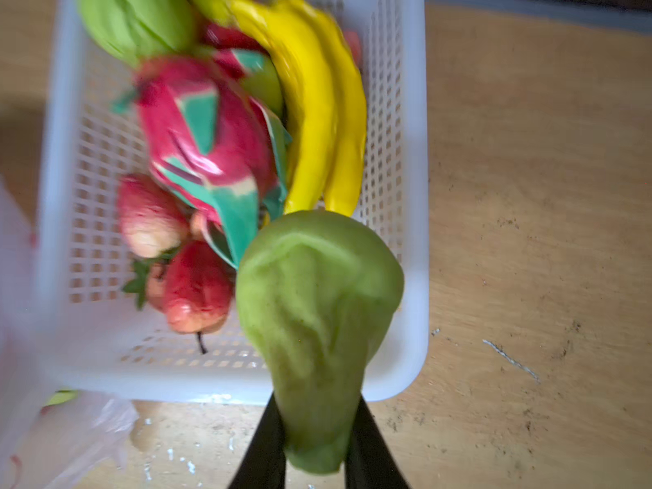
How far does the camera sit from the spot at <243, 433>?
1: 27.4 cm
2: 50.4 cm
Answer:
1: 27.4 cm
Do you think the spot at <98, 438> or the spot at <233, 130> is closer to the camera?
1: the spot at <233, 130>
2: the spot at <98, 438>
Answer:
1: the spot at <233, 130>
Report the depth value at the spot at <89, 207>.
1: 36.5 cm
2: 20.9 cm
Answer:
2: 20.9 cm
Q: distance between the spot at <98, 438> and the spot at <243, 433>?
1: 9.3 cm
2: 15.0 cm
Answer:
2: 15.0 cm
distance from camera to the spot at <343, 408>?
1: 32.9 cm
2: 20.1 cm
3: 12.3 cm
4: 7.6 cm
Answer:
4: 7.6 cm
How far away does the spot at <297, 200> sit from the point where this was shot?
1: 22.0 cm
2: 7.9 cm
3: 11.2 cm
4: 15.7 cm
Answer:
1: 22.0 cm
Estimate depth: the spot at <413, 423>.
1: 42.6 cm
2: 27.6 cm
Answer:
2: 27.6 cm
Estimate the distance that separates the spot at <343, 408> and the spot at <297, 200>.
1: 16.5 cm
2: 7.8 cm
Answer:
1: 16.5 cm
